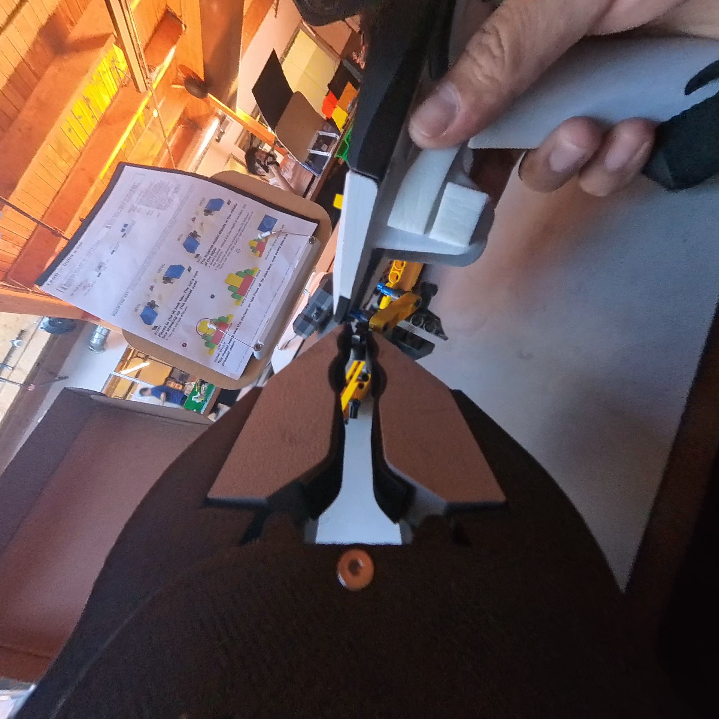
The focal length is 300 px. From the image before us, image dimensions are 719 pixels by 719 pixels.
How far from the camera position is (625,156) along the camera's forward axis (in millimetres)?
111

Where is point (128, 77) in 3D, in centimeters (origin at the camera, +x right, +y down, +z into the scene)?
(-335.4, -409.9, 438.2)

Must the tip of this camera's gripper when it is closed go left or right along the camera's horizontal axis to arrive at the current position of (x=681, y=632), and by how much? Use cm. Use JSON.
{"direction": "right", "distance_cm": 8.3}

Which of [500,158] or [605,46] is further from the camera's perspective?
[500,158]

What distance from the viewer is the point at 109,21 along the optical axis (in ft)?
11.269

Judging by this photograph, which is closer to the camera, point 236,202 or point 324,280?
point 324,280

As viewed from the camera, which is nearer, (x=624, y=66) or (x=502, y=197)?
(x=624, y=66)

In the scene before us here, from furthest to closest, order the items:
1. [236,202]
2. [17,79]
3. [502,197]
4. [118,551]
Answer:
[17,79] > [236,202] > [502,197] > [118,551]

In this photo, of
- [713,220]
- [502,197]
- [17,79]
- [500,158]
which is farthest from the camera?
[17,79]

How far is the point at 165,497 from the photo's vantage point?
0.212ft

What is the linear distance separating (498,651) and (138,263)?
24.73 inches

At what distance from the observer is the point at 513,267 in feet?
0.604

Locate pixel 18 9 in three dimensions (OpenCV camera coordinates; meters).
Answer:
(-3.031, -3.114, 2.684)

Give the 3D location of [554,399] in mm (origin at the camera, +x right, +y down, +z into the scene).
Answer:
(84, 17, 130)

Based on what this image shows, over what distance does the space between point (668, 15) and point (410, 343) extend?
130mm

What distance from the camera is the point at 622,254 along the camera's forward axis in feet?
0.433

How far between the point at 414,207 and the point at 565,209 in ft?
0.352

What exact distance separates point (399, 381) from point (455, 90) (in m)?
0.093

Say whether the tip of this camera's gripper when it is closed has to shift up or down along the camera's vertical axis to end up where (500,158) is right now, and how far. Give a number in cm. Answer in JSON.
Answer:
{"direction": "up", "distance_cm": 7.8}

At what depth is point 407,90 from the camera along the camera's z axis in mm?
101

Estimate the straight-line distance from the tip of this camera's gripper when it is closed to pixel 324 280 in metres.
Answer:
0.300

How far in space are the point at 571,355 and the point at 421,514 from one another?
4.25 inches

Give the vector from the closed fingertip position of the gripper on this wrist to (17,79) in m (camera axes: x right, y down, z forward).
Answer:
(-3.385, -2.756, 2.830)

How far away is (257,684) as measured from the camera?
0.128 ft

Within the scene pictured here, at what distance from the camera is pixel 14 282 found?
13.348 feet

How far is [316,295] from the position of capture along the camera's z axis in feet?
1.429

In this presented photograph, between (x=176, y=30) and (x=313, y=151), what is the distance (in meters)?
5.242
